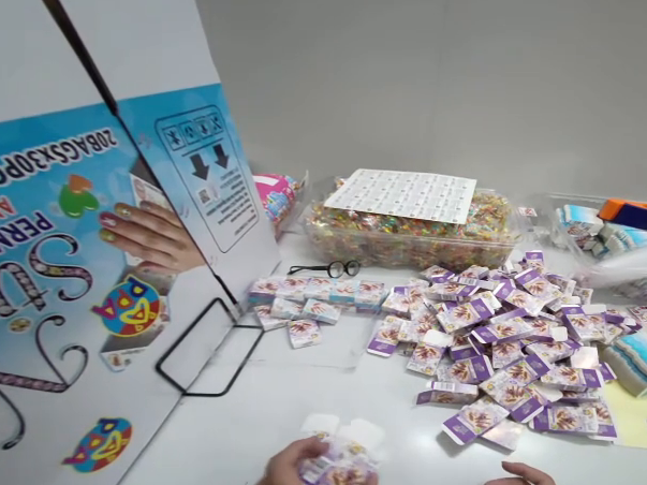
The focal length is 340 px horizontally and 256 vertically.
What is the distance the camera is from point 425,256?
67.3cm

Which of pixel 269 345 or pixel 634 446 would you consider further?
pixel 269 345

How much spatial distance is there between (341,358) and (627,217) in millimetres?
745

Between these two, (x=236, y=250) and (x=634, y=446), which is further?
(x=236, y=250)

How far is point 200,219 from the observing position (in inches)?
20.43

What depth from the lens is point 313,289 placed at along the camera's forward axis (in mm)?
591

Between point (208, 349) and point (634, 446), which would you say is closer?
point (634, 446)

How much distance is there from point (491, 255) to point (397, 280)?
20.0 centimetres

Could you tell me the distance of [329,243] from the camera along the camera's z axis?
2.266 feet

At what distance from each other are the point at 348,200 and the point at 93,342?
0.472 meters

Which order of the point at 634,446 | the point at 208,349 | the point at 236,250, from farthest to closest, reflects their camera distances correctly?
the point at 236,250
the point at 208,349
the point at 634,446

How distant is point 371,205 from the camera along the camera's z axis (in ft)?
2.249

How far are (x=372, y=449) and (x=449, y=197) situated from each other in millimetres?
590

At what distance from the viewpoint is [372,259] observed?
72.2 cm

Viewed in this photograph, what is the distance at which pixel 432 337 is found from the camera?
0.458 meters

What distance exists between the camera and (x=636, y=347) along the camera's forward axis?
364 mm

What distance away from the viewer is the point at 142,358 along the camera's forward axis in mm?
418

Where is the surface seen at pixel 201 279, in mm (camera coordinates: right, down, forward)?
(-149, 68, 518)

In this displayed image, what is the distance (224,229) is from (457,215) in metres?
0.380

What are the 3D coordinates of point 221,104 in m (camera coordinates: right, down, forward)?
(-0.112, -0.226, 0.561)

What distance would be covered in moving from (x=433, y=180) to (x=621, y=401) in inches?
25.46

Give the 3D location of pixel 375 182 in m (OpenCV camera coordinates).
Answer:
(0.112, -0.168, 0.768)

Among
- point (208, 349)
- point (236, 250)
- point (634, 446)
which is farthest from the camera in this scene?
point (236, 250)
